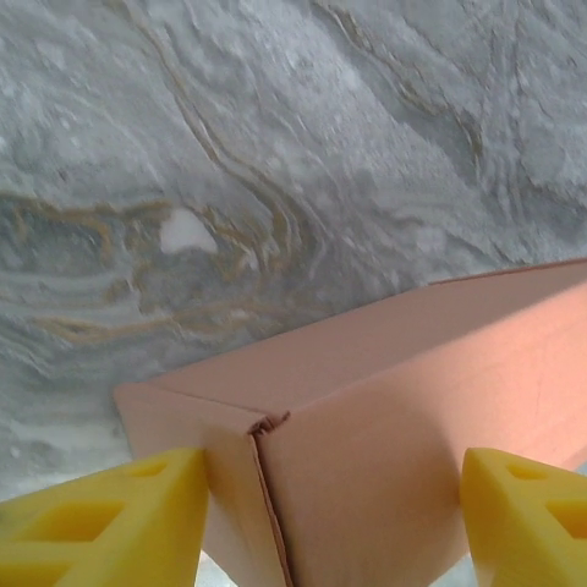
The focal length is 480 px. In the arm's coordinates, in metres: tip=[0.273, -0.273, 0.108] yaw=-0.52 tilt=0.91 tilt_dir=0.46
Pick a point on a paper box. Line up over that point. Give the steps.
Paper box: at (445, 379)
Where the gripper would land: (335, 474)
Error right in the image ≈ 0.017 m
Error up in the image ≈ 0.018 m
Image right, in the arm's axes = (cos(yaw), sin(yaw)) = (cos(-0.52), sin(-0.52)) = (0.868, -0.497)
Image up, in the arm's axes = (-sin(yaw), cos(yaw)) = (0.497, 0.868)
Move = error right × image right + error up × image up = 0.017 × (0.868, -0.497) + 0.018 × (0.497, 0.868) = (0.024, 0.007) m
New position = tip + move = (0.273, -0.273) + (0.024, 0.007) = (0.297, -0.266) m
Distance to move = √(0.024² + 0.007²) = 0.025 m
Lined up before moving (within 0.02 m)? 0.025 ≥ 0.02, so no
